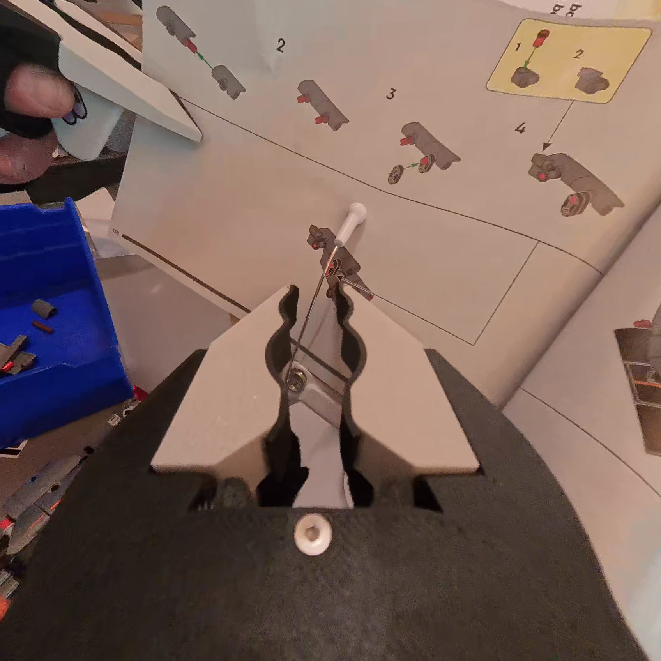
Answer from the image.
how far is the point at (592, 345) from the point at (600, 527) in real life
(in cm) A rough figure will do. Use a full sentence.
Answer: The distance from the point at (600, 527) to the point at (592, 345) is 6 centimetres.
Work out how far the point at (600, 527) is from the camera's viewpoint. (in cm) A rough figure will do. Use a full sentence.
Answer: Along the camera's viewing axis, the point at (600, 527) is 10 centimetres out.
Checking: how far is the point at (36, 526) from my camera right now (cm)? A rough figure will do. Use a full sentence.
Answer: Measured from the camera, the point at (36, 526) is 19 centimetres away.
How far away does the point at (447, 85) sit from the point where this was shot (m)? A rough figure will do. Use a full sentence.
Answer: The camera is separated from the point at (447, 85) by 0.15 metres.
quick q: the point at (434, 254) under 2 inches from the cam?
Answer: no
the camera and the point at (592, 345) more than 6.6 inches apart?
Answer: no
